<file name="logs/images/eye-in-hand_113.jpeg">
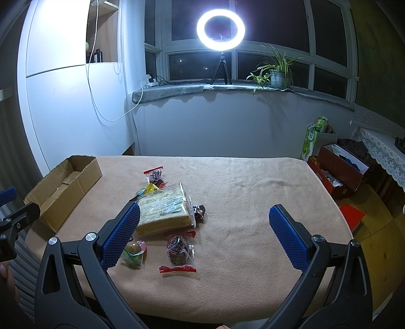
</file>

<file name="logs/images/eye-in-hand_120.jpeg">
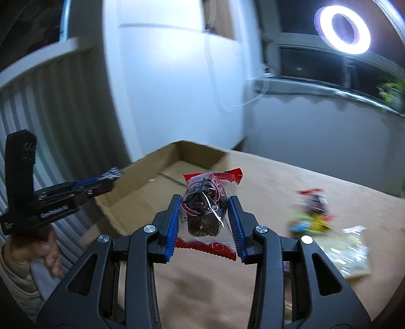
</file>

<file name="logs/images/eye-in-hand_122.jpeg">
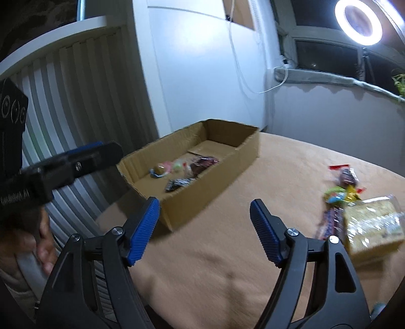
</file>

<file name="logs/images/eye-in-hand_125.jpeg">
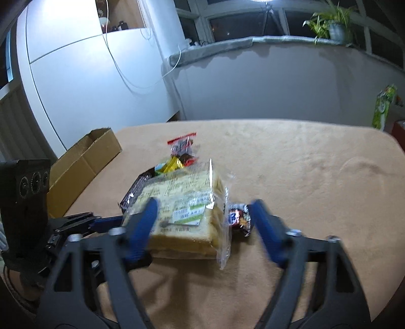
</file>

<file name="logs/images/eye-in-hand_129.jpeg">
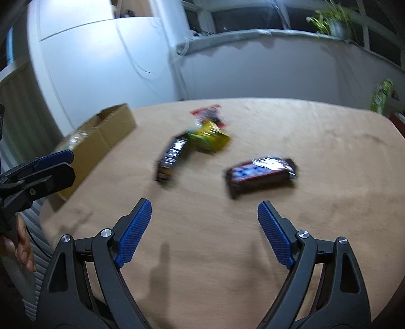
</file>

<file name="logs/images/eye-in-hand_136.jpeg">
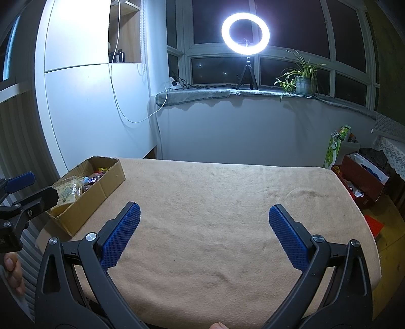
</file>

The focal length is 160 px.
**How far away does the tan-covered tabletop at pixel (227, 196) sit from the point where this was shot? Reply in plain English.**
Approximately 350 mm.

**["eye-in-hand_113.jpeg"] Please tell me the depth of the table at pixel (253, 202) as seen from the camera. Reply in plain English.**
The table at pixel (253, 202) sits about 323 mm away.

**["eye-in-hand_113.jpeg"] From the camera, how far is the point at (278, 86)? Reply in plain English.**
721 mm or so.

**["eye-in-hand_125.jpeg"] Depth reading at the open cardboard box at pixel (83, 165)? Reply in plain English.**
261 mm from the camera.

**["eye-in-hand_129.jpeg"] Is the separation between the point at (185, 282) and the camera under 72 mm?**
no

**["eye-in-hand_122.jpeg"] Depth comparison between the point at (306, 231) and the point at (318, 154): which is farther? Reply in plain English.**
The point at (318, 154), by depth.

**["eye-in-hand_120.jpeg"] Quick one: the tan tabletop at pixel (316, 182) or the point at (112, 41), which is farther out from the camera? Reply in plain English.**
It's the tan tabletop at pixel (316, 182).

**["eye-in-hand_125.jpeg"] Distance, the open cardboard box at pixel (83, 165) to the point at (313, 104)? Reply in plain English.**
My estimate is 847 mm.

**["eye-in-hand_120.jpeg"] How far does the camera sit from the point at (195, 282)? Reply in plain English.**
Depth: 160 mm.

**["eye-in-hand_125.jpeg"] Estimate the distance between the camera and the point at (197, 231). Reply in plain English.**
Around 102 mm.

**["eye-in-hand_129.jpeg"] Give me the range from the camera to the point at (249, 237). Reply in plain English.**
It's 117 mm away.

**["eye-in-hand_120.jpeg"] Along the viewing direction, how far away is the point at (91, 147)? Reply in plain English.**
Around 351 mm.

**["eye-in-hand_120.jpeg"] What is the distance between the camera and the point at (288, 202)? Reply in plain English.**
The depth is 264 mm.

